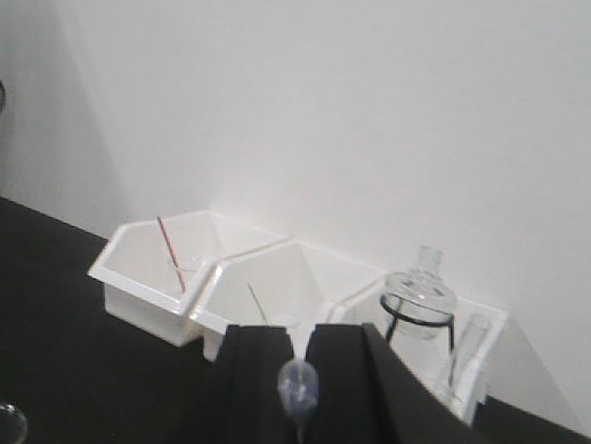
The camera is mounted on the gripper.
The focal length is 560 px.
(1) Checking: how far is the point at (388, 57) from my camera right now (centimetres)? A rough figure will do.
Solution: ~74cm
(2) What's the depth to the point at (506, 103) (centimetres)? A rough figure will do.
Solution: ~68cm
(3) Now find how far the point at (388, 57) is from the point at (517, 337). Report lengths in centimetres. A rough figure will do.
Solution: ~39cm
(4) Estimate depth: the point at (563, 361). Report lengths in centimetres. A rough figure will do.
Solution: ~68cm
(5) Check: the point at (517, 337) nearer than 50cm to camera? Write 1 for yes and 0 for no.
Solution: 0
